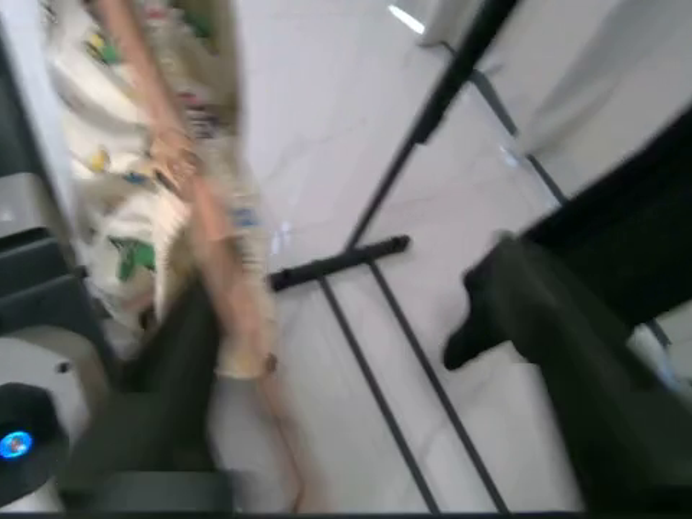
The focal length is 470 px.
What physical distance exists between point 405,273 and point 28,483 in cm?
101.6

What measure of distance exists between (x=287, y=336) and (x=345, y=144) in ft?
2.021

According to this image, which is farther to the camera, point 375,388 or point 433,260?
point 433,260

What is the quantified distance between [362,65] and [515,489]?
51.45 inches

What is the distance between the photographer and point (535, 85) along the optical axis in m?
1.513

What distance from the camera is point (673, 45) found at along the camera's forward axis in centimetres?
114.3

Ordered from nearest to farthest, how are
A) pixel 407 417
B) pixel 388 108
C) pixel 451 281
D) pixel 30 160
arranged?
1. pixel 30 160
2. pixel 407 417
3. pixel 451 281
4. pixel 388 108

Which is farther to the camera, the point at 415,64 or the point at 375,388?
the point at 415,64

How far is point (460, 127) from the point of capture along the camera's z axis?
1.561 metres

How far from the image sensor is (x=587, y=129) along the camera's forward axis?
1.405m

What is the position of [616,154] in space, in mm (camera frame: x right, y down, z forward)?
(774, -300, 1350)

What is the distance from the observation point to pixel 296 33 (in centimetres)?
153.7

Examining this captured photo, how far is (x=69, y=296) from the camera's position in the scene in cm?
33.2

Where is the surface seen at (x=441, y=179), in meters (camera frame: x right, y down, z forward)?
(0.289, -0.243, 1.421)

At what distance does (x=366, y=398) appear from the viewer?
3.368ft

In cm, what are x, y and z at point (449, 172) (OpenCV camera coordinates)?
(31.6, -26.9, 144.5)

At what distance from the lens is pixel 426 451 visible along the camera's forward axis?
1012mm

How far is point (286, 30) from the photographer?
5.023 feet

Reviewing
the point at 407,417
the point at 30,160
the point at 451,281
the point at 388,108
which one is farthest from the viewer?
the point at 388,108

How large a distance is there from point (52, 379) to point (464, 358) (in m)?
0.604

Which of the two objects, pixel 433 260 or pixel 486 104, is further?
pixel 486 104

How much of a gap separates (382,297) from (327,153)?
456mm

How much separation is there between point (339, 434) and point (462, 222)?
27.56 inches
